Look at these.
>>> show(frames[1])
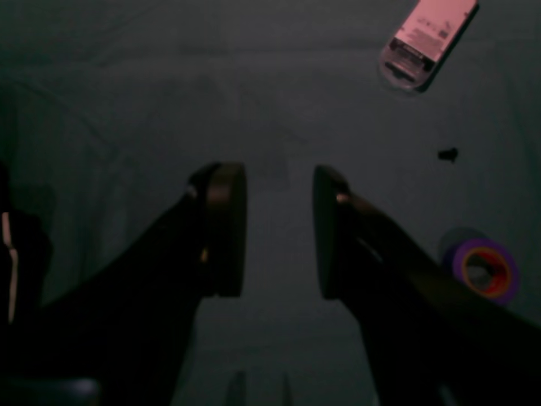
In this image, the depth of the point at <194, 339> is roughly 21.5 centimetres.
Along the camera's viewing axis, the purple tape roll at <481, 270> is 24.2 centimetres out.
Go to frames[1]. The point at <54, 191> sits 23.7 centimetres from the camera.
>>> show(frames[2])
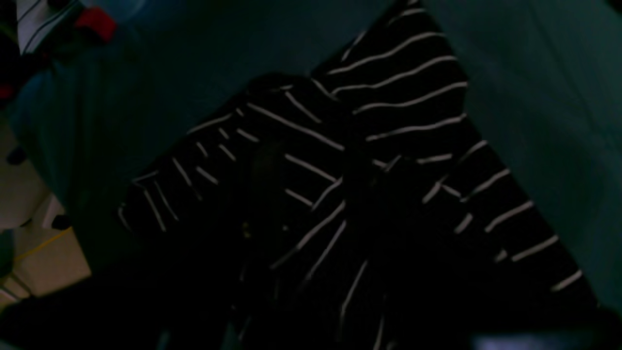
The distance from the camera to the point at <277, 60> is 26.4 centimetres.
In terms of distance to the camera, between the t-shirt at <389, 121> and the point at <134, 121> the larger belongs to the point at <134, 121>.
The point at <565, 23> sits 22.1 centimetres from the camera.
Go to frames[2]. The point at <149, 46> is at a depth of 30.7 centimetres.
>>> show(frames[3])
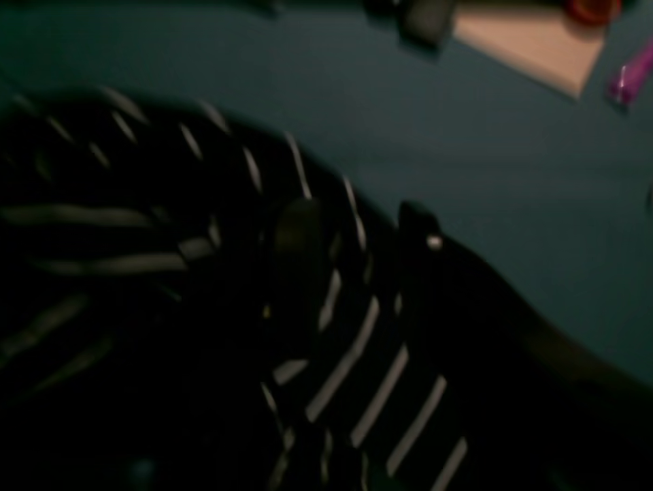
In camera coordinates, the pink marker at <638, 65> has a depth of 31.0 centimetres.
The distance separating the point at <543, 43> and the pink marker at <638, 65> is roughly 9.0 centimetres.
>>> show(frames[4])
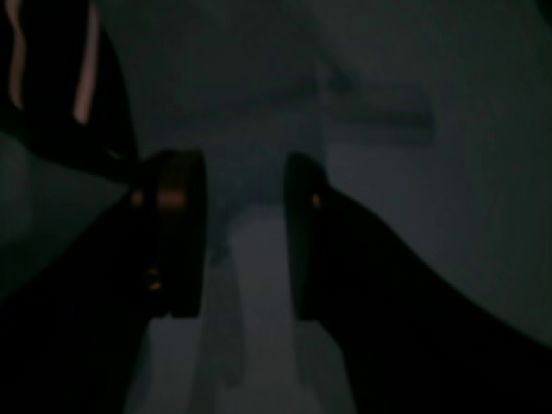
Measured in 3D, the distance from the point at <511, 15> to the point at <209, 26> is 11.8 centimetres.
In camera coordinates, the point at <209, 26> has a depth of 15.1 centimetres.
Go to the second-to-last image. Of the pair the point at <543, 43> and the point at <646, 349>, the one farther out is the point at <543, 43>.
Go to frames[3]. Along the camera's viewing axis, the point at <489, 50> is 30.5 centimetres out.
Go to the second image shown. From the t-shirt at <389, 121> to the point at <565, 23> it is 17.4 centimetres.
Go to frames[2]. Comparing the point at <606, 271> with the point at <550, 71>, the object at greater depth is the point at <550, 71>.
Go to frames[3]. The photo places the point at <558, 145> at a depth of 28.1 centimetres.
